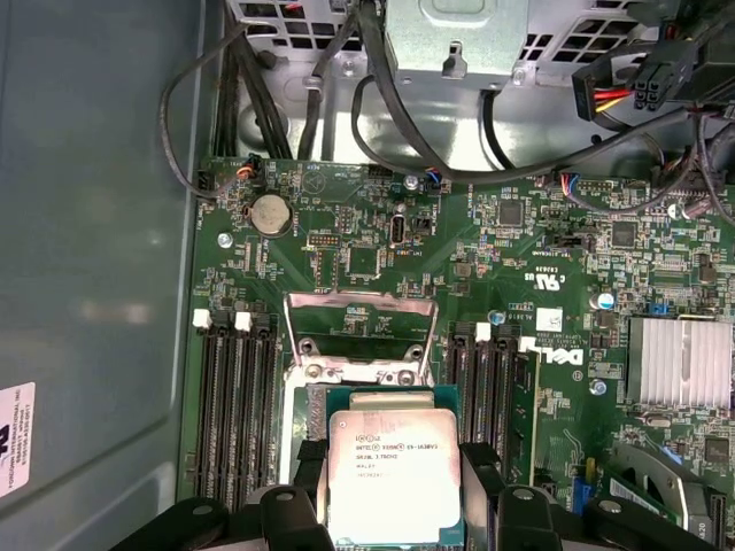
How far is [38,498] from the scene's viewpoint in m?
0.14

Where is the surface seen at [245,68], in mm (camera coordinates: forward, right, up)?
(245, -66, 115)

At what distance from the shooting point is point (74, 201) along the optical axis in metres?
0.14

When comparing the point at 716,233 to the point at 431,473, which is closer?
the point at 431,473

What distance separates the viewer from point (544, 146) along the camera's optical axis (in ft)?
0.81

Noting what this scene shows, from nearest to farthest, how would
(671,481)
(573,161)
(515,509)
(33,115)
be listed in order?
(515,509)
(33,115)
(671,481)
(573,161)

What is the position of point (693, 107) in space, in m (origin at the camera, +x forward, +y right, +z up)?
(0.209, 0.152, 0.081)

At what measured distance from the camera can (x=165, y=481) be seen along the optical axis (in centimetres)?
22.6

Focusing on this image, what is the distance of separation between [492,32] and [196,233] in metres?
0.17

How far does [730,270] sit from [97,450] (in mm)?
300

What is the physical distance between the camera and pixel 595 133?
0.25 meters

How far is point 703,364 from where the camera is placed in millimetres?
215

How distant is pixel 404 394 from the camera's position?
0.15 metres

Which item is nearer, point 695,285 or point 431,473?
point 431,473

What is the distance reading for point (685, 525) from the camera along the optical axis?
15.8 cm

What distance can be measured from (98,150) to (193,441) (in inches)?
5.82

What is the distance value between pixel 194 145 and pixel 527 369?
0.20m

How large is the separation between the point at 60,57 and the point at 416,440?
0.525ft

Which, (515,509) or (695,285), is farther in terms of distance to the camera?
(695,285)

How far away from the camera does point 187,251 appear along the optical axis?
0.762 feet

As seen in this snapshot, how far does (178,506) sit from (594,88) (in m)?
0.22

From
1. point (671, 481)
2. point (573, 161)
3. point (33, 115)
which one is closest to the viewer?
point (33, 115)

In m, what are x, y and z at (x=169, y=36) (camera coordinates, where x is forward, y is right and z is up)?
(0.201, -0.088, 0.110)
